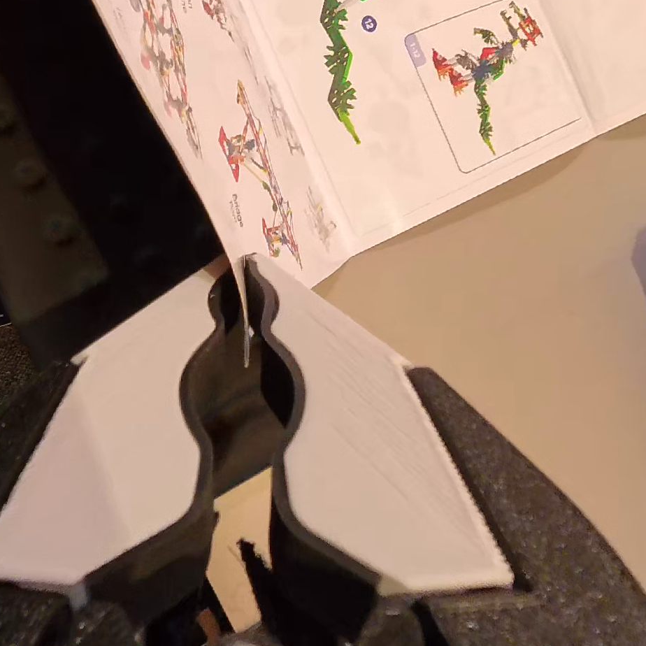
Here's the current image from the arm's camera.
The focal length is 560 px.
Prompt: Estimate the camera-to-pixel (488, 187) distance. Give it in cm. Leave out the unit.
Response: 26.5

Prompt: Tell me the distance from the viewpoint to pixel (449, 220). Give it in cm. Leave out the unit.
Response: 26.1

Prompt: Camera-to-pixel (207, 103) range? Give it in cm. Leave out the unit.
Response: 14.8

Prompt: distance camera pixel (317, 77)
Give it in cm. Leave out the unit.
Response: 23.7

